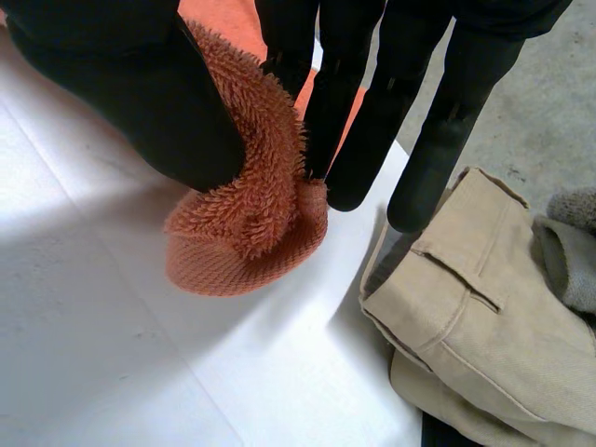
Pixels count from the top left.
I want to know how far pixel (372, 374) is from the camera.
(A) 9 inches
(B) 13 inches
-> (A)
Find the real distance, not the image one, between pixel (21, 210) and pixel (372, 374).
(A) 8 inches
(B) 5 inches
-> (A)
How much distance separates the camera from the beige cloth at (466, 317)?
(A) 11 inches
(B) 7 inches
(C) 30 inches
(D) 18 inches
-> (B)
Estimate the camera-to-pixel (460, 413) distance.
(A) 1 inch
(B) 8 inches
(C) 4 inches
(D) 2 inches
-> (B)
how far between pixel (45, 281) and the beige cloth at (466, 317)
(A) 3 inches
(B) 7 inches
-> (B)
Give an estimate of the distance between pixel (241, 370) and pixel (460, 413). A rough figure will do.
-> 5 inches.
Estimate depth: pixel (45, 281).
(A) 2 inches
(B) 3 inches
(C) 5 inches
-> (C)
